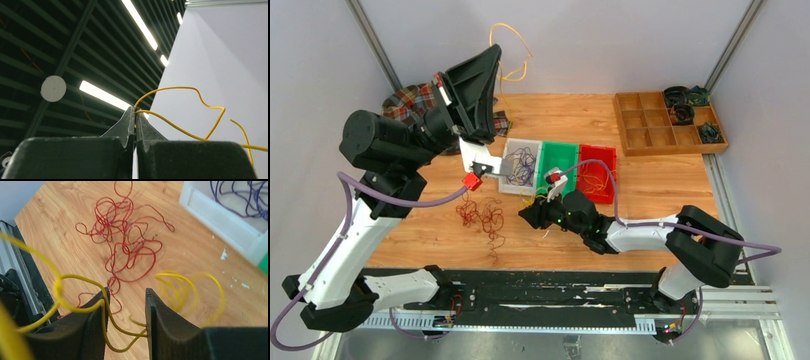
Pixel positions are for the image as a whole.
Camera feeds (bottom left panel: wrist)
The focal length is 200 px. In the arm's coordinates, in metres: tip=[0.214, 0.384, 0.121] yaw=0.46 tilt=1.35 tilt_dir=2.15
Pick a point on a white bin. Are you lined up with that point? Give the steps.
White bin: at (220, 216)
Where the gripper would land if it went straight down: (174, 320)
Offset right in the image ≈ 0.072 m
Offset up in the image ≈ 0.091 m
Image right, in the arm's axes = (cos(yaw), sin(yaw)) = (cos(0.46), sin(0.46)) = (0.896, 0.444)
Image up, in the arm's axes = (-sin(yaw), cos(yaw)) = (-0.444, 0.896)
Move = offset right × image right + offset up × image up = 0.072 × (0.896, 0.444) + 0.091 × (-0.444, 0.896) = (0.024, 0.114) m
Goal = tip + move = (0.214, 0.384) + (0.024, 0.114) = (0.238, 0.498) m
Distance to move = √(0.024² + 0.114²) = 0.116 m
Lined up (within 0.02 m)? 0.116 ≥ 0.02, so no
